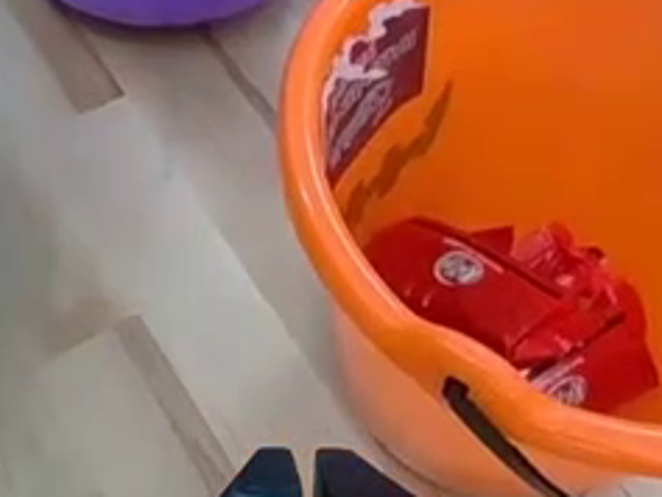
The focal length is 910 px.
* **distance from point (x=163, y=51) to point (x=585, y=445) (centimeters):** 28.4
* **nearer of point (x=185, y=456) and point (x=585, y=445):** point (x=585, y=445)
* **estimated depth of point (x=571, y=353) (centimeters):** 29.5
* **straight-line distance point (x=526, y=174) to point (x=40, y=358) (centimeters):** 18.6
* **point (x=526, y=174) camera distance (centimeters):** 33.0
